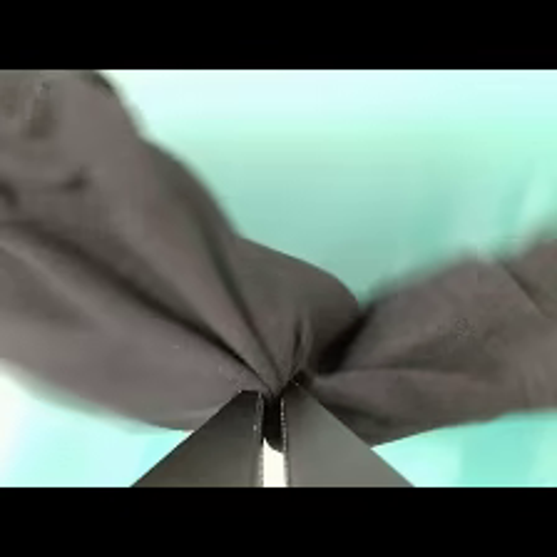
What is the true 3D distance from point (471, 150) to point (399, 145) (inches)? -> Approximately 2.3 inches.
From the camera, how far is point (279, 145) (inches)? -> Around 20.8 inches.
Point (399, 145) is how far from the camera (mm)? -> The depth is 480 millimeters.
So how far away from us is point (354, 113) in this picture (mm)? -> 501 millimeters or so.
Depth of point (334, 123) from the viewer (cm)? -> I'd estimate 50.8 centimeters.
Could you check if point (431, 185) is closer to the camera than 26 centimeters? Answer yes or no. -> No
